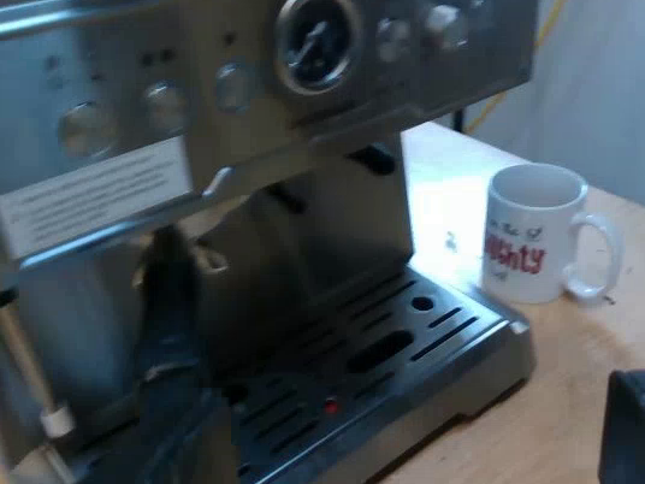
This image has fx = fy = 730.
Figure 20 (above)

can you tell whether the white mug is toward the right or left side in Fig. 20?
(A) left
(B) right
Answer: B
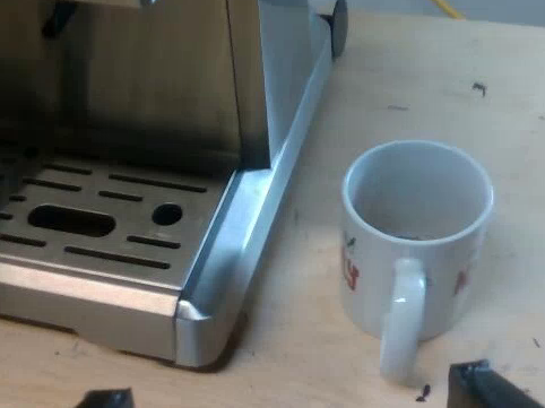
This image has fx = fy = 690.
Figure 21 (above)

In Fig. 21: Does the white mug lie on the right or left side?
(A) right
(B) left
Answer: A
